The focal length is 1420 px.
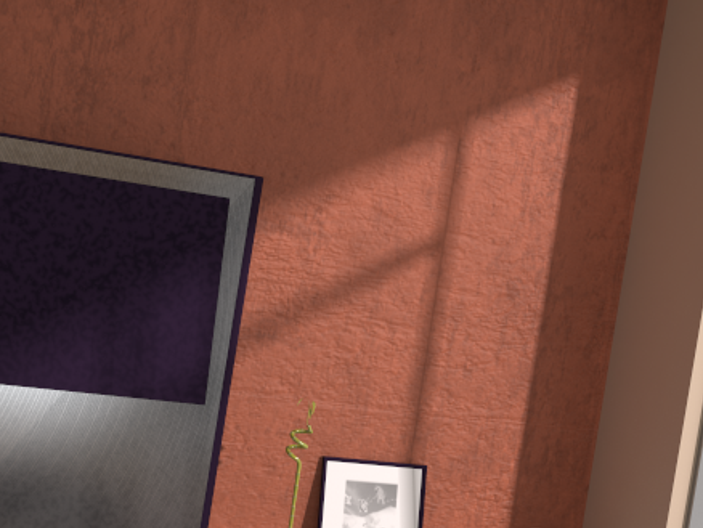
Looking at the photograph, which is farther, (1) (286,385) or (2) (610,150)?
(2) (610,150)

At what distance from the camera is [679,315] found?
5.73 meters

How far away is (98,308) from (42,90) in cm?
87

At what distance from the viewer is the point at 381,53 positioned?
18.5 feet

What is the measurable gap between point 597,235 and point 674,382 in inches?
29.5

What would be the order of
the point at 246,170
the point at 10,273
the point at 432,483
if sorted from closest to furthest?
the point at 10,273
the point at 246,170
the point at 432,483

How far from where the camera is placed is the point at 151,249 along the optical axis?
4905 millimetres

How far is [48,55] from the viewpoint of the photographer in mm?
5139

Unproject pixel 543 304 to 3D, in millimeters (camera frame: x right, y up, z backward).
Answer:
(804, -170, -5995)

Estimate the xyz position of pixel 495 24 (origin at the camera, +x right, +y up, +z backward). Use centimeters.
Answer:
(58, 96, -583)

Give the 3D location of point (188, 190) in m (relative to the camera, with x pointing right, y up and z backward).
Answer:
(-0.57, 0.25, -4.96)

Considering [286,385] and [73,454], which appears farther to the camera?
[286,385]

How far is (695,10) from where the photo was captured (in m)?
5.94

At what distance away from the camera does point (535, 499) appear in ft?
19.8

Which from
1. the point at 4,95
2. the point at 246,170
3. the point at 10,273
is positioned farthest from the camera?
the point at 246,170

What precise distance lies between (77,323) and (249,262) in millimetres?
666

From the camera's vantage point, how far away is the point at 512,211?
591 centimetres

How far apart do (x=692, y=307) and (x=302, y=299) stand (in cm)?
155

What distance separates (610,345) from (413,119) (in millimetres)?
1339

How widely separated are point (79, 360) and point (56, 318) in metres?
0.16

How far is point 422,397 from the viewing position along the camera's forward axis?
5803 mm

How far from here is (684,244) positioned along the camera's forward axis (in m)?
5.78
